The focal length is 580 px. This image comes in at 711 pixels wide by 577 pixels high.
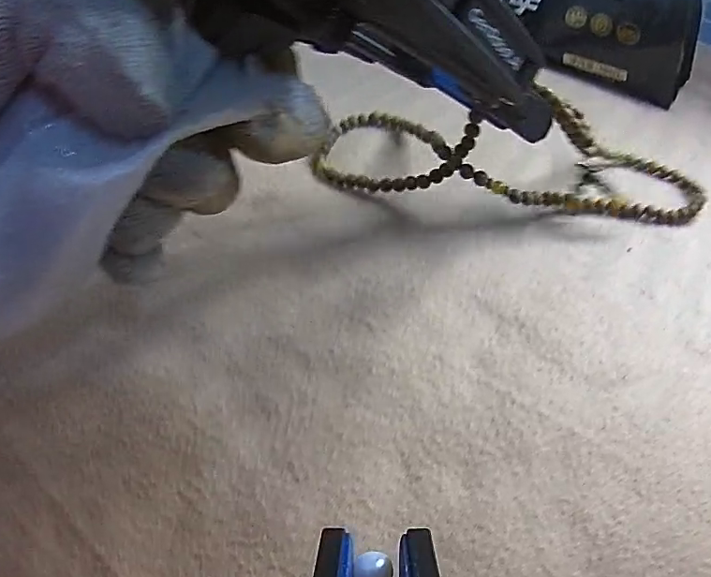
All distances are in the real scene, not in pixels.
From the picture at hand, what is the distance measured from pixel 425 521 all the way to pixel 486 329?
0.255ft

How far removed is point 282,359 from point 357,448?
0.045 m

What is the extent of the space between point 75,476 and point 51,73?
0.432 ft

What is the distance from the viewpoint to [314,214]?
0.260 meters

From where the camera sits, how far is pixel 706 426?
0.561 feet

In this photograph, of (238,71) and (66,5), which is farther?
(238,71)

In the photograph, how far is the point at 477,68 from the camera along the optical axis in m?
0.152

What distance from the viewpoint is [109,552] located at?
0.154 meters

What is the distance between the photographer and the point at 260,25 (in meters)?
0.139

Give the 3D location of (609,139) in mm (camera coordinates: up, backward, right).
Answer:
(92, -306, 145)

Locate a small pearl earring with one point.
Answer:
[371, 571]

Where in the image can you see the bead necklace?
(585, 187)

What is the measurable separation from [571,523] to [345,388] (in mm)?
86

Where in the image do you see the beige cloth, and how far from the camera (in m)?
[388,384], 0.192 m

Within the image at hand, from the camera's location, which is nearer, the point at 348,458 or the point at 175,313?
the point at 348,458

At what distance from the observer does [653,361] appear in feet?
0.630

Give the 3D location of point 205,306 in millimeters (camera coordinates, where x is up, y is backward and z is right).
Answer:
(-6, -224, -59)

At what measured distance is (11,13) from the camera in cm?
10.4

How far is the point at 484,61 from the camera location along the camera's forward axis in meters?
0.149

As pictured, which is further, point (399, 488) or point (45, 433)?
point (45, 433)
